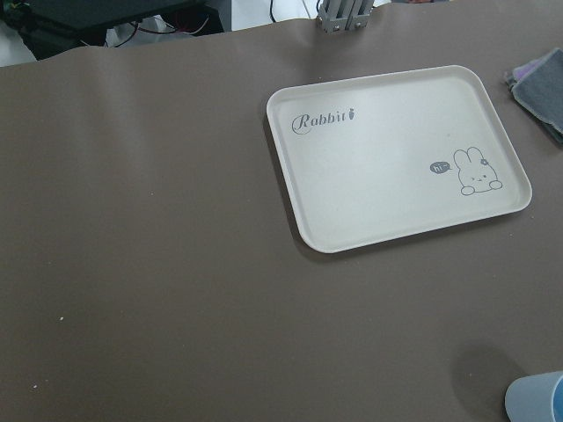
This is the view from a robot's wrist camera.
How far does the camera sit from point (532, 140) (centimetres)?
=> 55.7 centimetres
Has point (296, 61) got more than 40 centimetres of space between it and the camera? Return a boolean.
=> true
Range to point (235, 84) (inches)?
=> 20.8 inches
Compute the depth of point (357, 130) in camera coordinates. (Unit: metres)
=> 0.526 metres
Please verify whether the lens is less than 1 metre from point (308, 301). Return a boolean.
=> true
